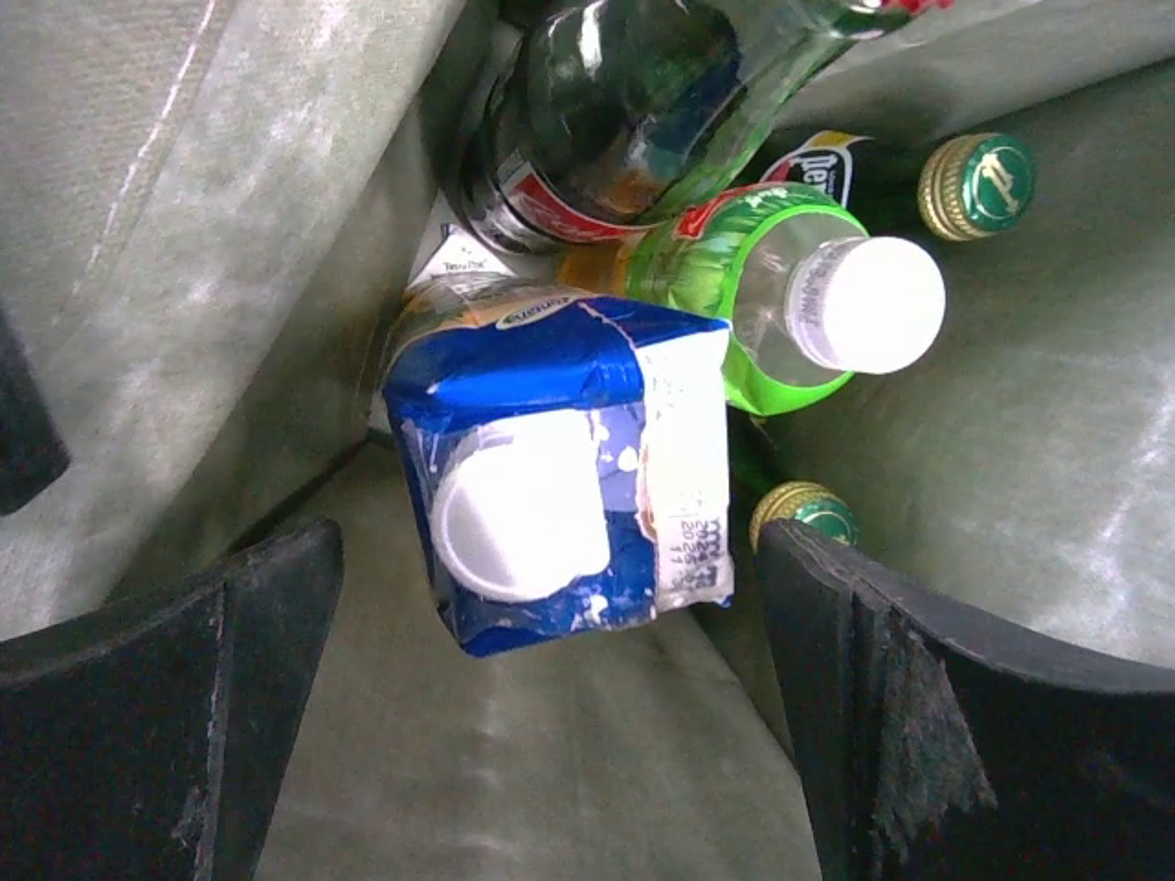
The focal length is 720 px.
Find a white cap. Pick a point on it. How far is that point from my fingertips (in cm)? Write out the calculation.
Where the fingertips would meet: at (549, 529), depth ≈ 14.9 cm
White cap: at (867, 298), depth ≈ 15.5 cm
Forward = object depth - fingertip depth = 15.5 - 14.9 = 0.6 cm
Right of the fingertips ≈ 6.8 cm
Down from the fingertips ≈ -4.9 cm
Straight-line distance = sqrt(forward^2 + right^2 + down^2) = sqrt(0.6^2 + 6.8^2 + (-4.9)^2) = 8.4 cm
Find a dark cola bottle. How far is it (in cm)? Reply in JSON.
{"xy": [630, 109], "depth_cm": 14.3}
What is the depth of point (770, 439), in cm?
26.7
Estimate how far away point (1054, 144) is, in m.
0.20
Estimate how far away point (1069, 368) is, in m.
0.17
